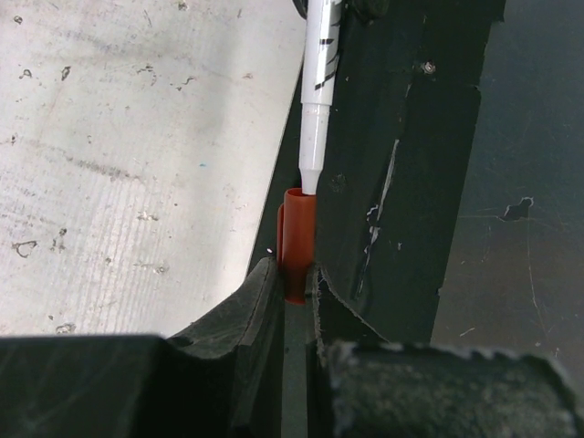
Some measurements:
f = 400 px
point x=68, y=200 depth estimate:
27.2 cm
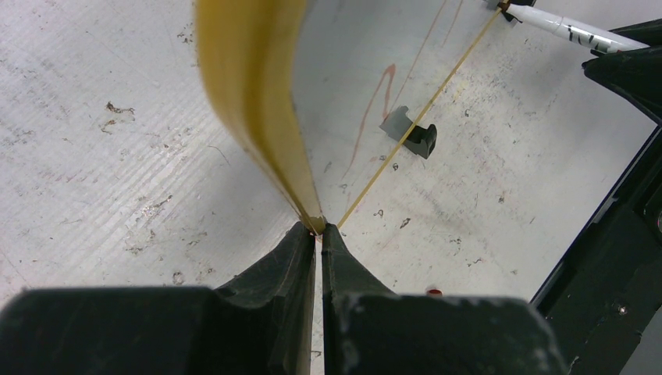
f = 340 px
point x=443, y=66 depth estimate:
26.2 cm
